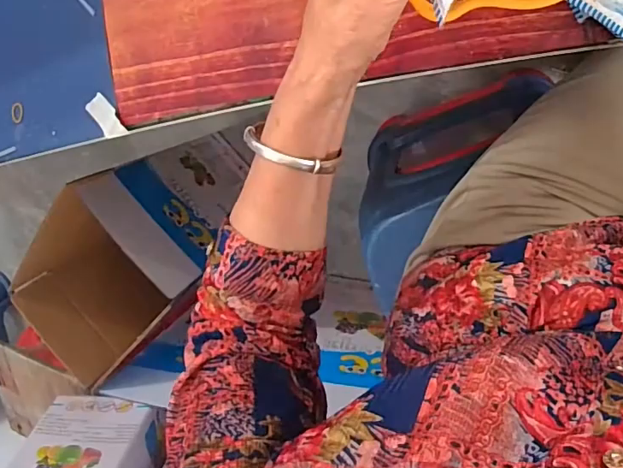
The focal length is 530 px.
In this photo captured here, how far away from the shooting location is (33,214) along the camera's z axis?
1415 millimetres

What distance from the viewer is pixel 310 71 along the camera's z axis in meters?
0.266

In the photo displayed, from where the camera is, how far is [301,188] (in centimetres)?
31.4

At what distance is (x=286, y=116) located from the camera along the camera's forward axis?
28.7cm

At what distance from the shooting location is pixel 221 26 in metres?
0.419

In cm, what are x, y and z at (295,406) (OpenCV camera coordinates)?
(-1.4, 10.4, 31.0)

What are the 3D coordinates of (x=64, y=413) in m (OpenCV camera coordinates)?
(-0.459, 0.328, 0.839)

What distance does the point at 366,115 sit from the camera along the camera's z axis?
105.2 centimetres

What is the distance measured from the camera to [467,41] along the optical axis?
36.6cm

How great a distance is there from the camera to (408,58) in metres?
0.382

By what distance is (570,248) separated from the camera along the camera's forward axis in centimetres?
38.3

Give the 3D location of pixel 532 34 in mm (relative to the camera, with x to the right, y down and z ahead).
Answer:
(161, -147, 348)
